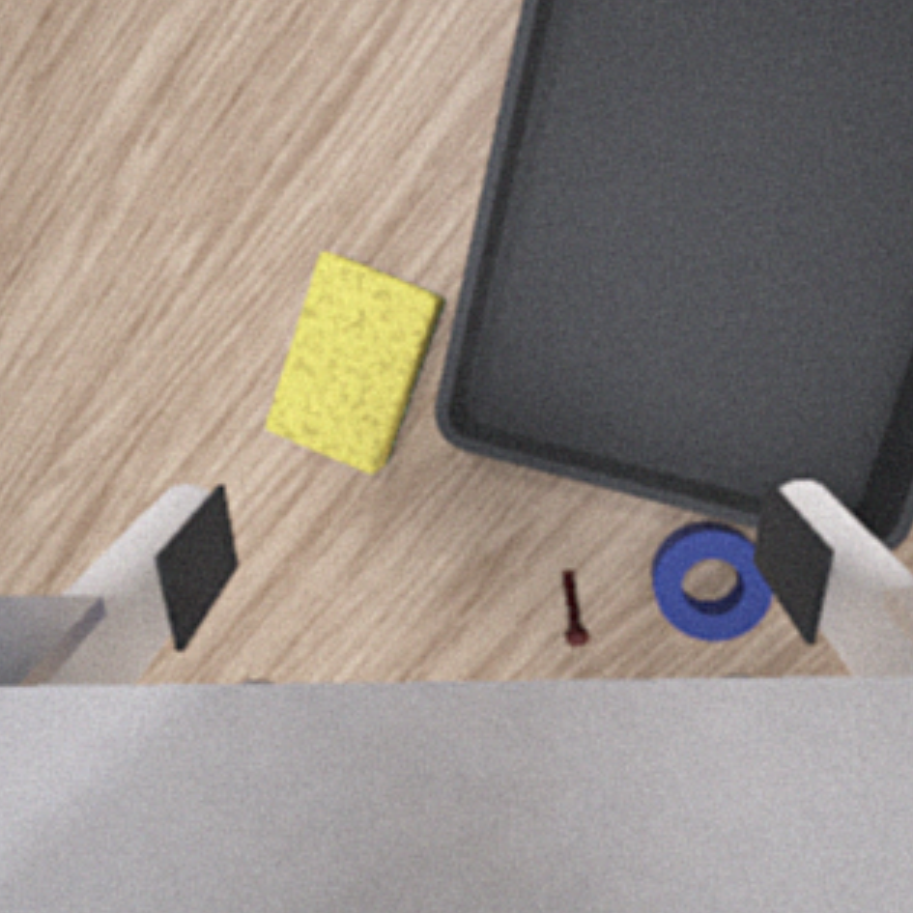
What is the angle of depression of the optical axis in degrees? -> 72
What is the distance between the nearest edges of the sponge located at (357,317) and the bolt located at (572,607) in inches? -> 5
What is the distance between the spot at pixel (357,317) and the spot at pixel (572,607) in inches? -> 8
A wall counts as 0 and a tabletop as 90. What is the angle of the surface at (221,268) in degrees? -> 90
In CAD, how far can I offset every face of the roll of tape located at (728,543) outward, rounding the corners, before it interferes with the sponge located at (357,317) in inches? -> 6
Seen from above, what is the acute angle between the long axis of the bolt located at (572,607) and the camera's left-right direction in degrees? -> 81
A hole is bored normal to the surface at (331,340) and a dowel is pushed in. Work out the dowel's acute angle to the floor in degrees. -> 90
